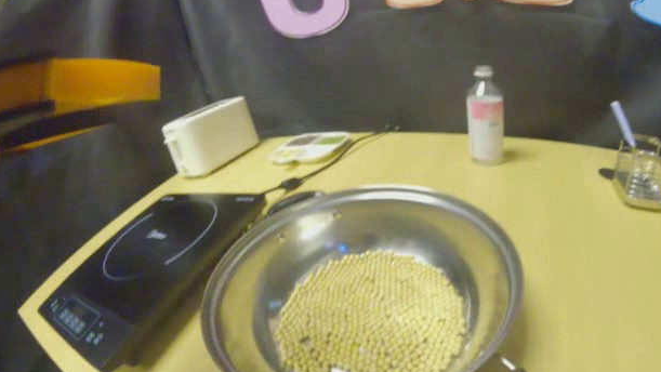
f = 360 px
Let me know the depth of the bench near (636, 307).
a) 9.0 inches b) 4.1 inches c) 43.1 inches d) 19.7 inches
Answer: a
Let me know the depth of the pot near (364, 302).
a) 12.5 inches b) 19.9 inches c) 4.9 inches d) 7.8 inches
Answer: a
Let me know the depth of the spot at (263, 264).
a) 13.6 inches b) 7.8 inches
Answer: a
